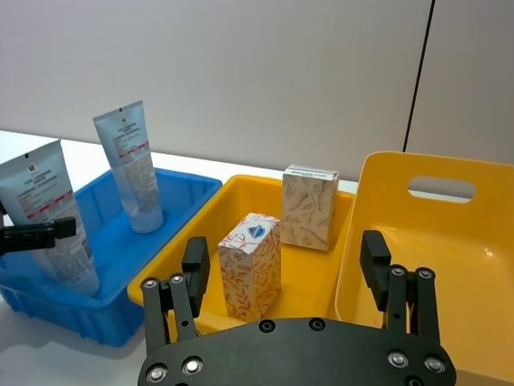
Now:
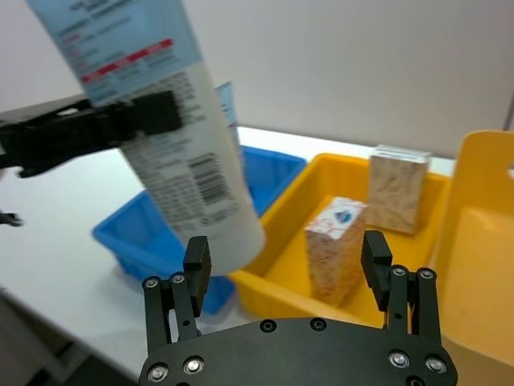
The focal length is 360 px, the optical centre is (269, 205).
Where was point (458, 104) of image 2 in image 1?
[361, 130]
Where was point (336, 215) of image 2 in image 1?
[249, 230]
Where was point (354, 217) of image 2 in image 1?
[267, 231]
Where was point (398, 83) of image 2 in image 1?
[309, 110]
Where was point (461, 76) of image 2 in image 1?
[363, 105]
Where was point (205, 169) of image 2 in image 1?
moved
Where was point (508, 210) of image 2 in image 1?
[409, 225]
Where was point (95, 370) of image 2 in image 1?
out of view
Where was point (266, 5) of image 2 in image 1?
[180, 30]
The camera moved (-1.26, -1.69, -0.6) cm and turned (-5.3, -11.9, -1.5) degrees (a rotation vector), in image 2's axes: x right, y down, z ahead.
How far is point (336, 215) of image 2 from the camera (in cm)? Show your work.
Same point in image 1: (249, 230)
Lens distortion: small
With the camera's turn undone = (249, 230) rotated by (5.3, 11.9, 1.5) degrees = (324, 197)
Parallax in y = 197 − 215 = -18 px
Pixels from centre = 197 − 205 = -8 px
Depth = (focal length × move down − pixels from centre × move ahead) ÷ parallax = (360 × (-1.69) − (-8) × (-0.6)) ÷ (-18) = (-608.4 − 4.8) ÷ (-18) = -613.2 ÷ (-18) = 34.1 cm
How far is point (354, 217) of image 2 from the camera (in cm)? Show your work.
Same point in image 1: (267, 231)
Lens distortion: small
With the camera's turn undone = (267, 231) rotated by (5.3, 11.9, 1.5) degrees = (342, 199)
Parallax in y = 199 − 217 = -18 px
Pixels from centre = 199 − 205 = -6 px
Depth = (focal length × move down − pixels from centre × move ahead) ÷ parallax = (360 × (-1.69) − (-6) × (-0.6)) ÷ (-18) = (-608.4 − 3.6) ÷ (-18) = -612 ÷ (-18) = 34.0 cm
